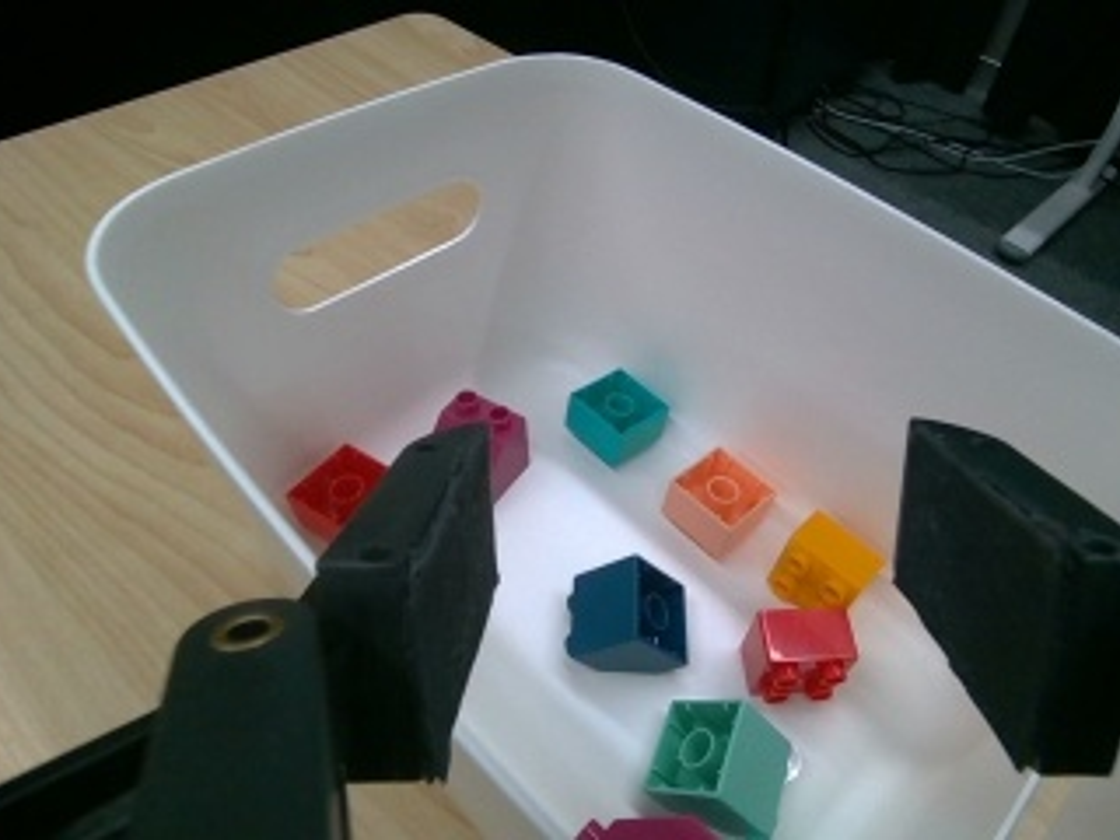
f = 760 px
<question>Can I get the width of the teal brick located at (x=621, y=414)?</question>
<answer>3.7cm</answer>
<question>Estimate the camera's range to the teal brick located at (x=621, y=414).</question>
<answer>32.0cm</answer>
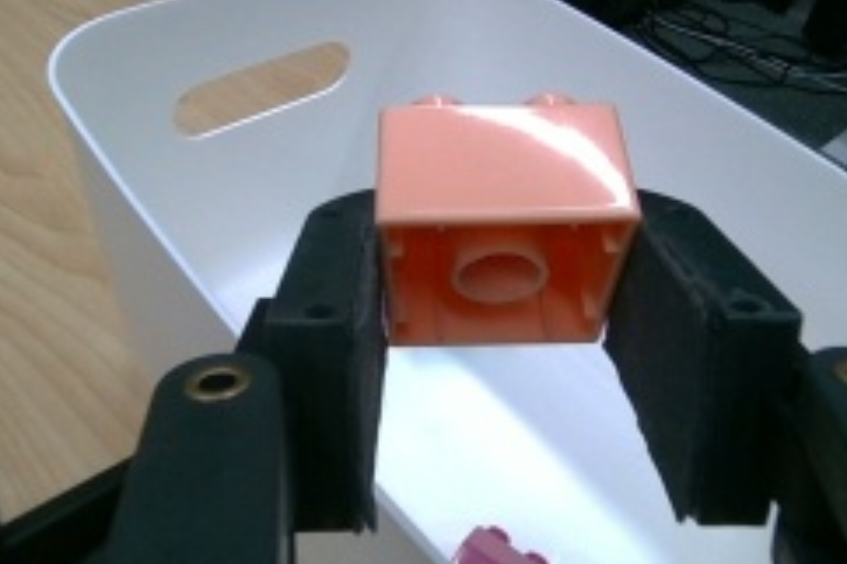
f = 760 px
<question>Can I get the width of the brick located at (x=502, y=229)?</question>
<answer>3.1cm</answer>
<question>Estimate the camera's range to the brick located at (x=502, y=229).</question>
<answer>9.1cm</answer>
